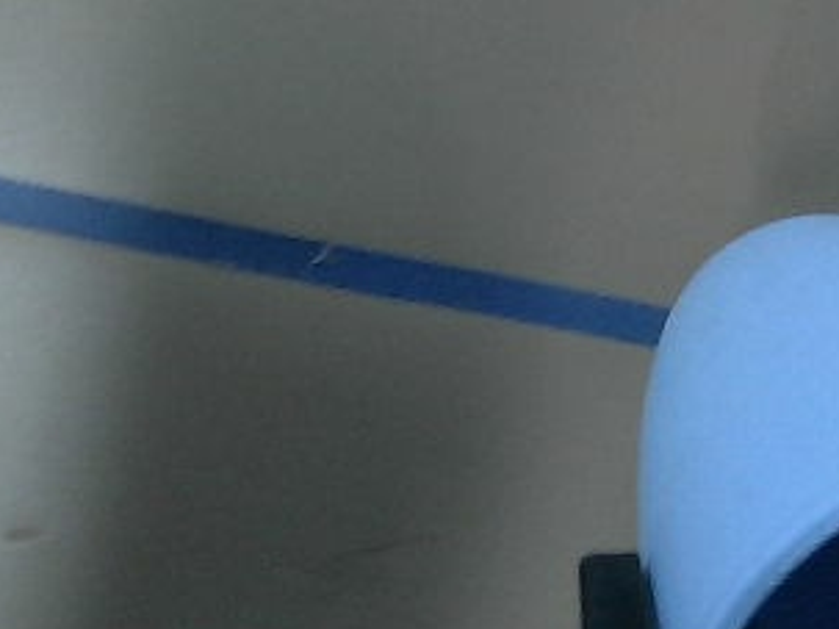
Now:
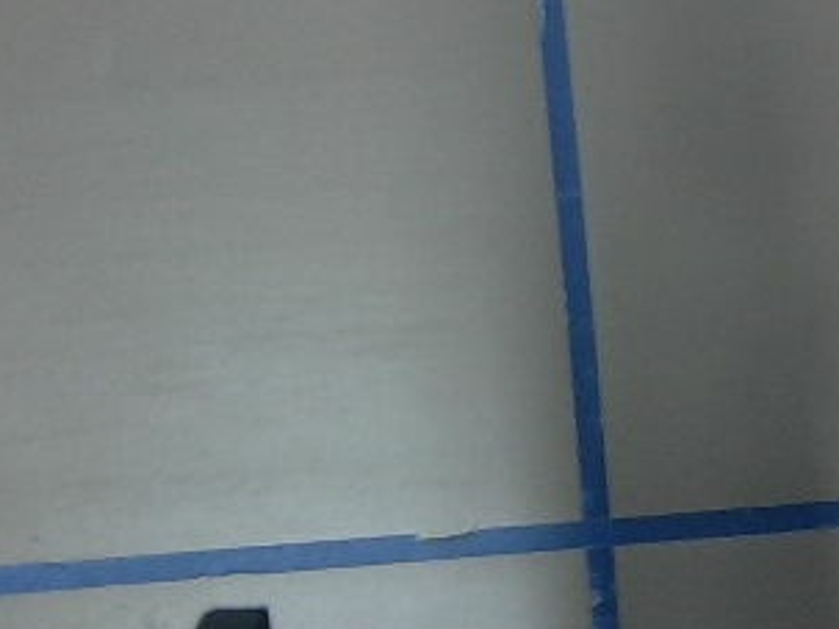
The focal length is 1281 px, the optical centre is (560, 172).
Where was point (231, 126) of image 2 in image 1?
out of view
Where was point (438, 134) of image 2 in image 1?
out of view
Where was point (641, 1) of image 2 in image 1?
out of view
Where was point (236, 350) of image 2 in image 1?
out of view
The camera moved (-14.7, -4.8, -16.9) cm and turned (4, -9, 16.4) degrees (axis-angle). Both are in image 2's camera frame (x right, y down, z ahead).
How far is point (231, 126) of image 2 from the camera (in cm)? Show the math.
Match in image 1: out of view, so can't triangulate
Depth ≈ 46.0 cm
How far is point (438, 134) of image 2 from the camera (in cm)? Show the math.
Match in image 1: out of view, so can't triangulate
Depth ≈ 46.0 cm
